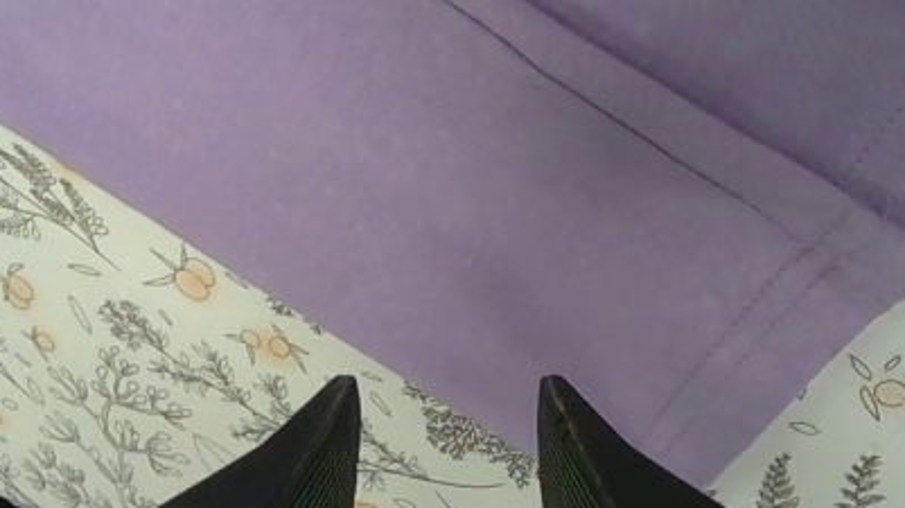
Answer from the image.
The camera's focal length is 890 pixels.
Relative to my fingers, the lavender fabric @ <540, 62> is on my right.
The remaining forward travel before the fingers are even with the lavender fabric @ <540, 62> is 72 millimeters.
